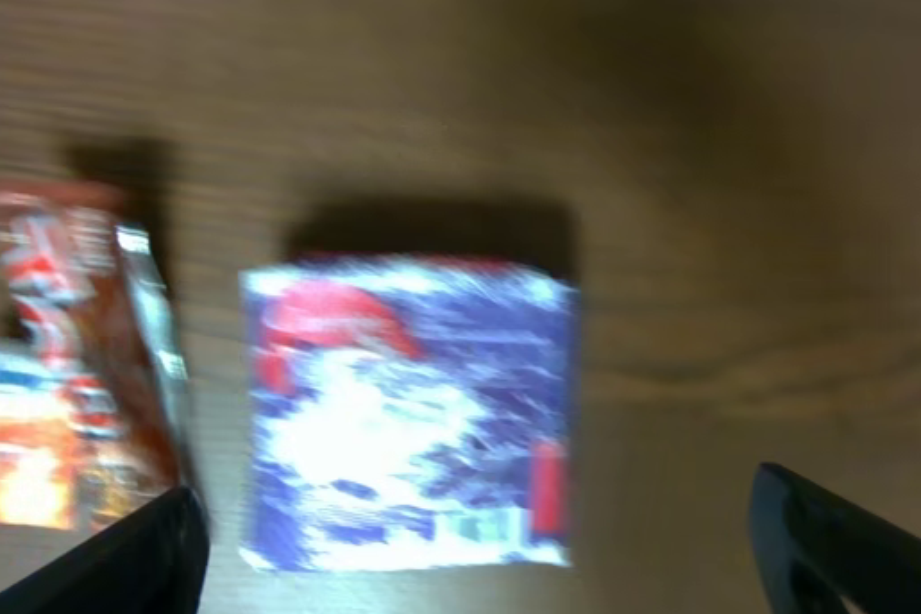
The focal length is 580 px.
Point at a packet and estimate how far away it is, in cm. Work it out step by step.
Location: (414, 349)
Opposite edges: (254, 413), (567, 413)
Size in the image = 567 - 254 = 313 px
Actual size ~ 11.8 cm
Distance from the camera = focal length * actual size / size in the image = 580 * 11.8 / 313 = 21.9 cm
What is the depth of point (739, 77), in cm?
26.8
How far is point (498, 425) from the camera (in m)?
0.22
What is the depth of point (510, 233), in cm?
26.8
